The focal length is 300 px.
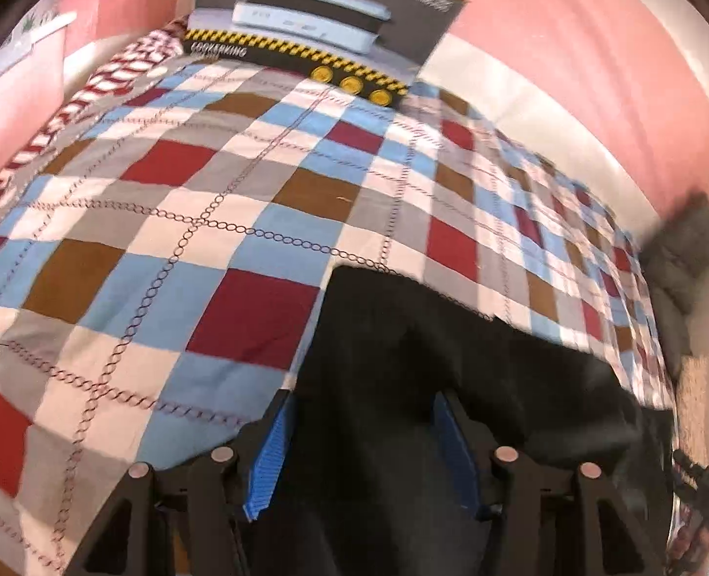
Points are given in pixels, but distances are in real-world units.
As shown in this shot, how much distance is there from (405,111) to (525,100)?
353 millimetres

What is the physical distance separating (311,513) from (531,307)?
1.104 feet

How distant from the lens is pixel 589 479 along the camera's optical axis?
4.9cm

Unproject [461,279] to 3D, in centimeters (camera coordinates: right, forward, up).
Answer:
(11.2, 30.3, 1.0)

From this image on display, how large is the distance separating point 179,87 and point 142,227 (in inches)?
10.73

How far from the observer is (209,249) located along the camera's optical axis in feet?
0.689

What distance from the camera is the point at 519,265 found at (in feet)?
1.211

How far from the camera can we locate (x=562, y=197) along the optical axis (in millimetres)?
593

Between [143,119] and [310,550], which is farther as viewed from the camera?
[143,119]

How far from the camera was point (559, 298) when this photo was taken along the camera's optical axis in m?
0.377

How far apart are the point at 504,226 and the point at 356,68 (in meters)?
0.344

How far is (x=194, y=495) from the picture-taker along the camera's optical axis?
5.1 centimetres

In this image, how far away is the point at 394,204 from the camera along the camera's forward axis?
326mm

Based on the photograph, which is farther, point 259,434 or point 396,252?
point 396,252

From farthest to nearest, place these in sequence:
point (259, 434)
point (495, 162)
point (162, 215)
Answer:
point (495, 162)
point (162, 215)
point (259, 434)

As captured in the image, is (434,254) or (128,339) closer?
(128,339)

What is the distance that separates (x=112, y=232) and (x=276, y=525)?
0.239m

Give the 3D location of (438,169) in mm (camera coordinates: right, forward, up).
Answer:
(123, 413, 179)

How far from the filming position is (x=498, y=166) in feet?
1.593

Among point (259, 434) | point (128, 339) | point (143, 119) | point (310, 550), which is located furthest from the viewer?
point (143, 119)

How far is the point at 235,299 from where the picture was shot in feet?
0.652

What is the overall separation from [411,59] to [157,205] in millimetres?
409

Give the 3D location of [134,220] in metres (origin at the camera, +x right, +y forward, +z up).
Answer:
(-0.181, 0.195, 0.060)
